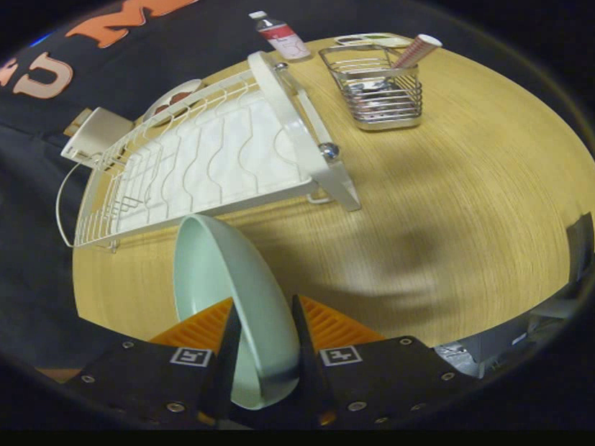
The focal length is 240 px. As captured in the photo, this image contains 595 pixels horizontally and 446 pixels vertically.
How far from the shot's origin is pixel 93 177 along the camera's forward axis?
1.045 ft

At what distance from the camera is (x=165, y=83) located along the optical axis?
49.9 cm

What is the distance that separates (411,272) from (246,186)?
19.5 centimetres

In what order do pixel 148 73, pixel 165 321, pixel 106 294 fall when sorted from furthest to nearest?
1. pixel 148 73
2. pixel 106 294
3. pixel 165 321

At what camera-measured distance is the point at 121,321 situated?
0.946 feet

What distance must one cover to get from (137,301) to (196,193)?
0.705 ft

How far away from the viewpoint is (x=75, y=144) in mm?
345

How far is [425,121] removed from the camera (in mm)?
195

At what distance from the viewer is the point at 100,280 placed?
0.350m

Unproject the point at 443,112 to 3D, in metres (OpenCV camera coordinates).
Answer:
(0.162, -0.130, 0.188)

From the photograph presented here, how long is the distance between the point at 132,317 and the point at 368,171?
40.1 cm

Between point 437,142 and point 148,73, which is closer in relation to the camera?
point 437,142

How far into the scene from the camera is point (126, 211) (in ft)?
1.165

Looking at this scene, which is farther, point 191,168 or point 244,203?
point 191,168

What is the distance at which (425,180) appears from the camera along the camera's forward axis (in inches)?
7.29

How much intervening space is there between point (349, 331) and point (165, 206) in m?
0.314

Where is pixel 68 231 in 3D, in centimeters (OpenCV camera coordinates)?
(-101.0, 5.4, 68.1)
